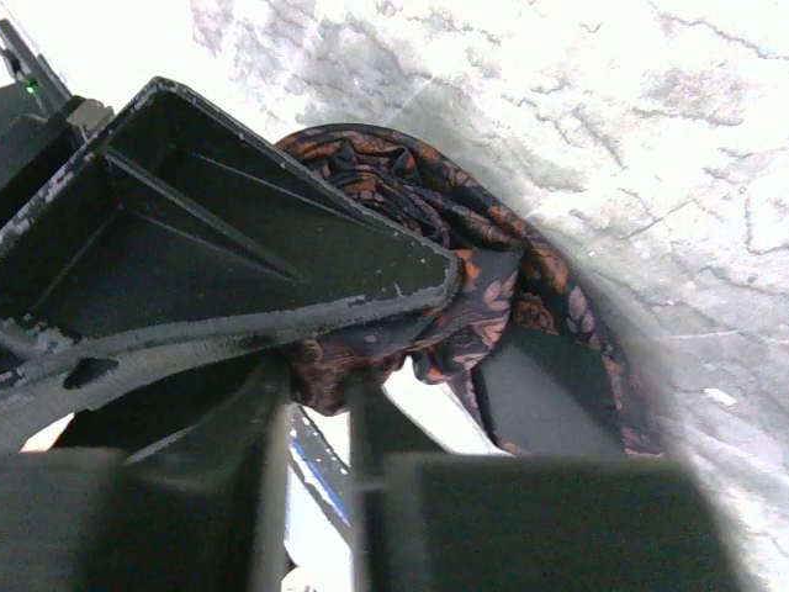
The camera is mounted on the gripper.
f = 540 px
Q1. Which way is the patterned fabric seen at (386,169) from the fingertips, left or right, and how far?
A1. 1.7 cm right.

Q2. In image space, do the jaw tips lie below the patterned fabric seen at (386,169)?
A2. Yes.

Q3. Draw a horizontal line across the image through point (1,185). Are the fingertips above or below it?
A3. Below.

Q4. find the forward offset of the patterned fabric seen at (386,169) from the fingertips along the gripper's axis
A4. 3.2 cm.

